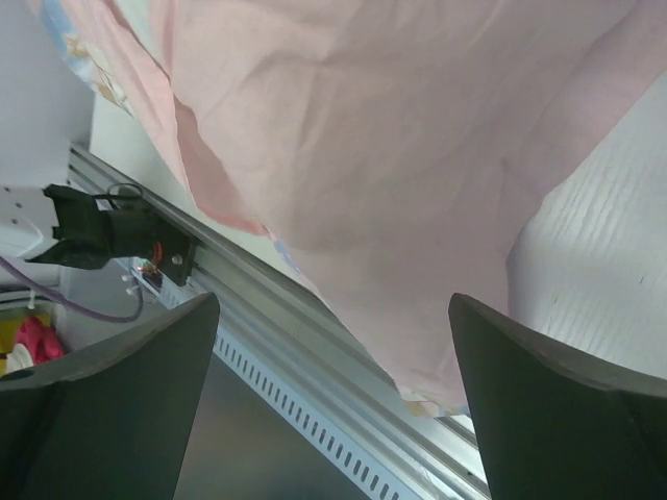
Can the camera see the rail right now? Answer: yes
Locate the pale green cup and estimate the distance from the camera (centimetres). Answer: not found
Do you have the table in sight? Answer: yes
